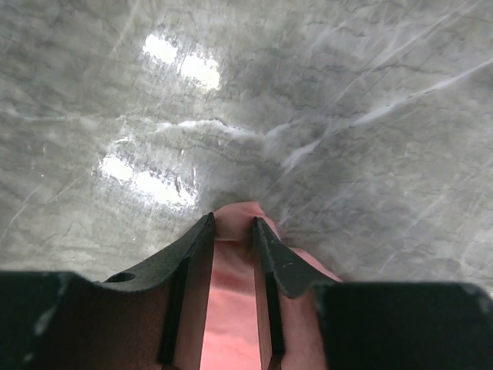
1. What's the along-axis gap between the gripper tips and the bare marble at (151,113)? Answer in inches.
Roughly 1.3 inches ahead of the tips.
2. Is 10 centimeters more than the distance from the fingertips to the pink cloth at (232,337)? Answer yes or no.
yes
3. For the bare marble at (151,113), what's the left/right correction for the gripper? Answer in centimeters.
3.8 centimeters left, roughly.
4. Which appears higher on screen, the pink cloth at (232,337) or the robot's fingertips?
In the picture, the robot's fingertips appear higher than the pink cloth at (232,337).
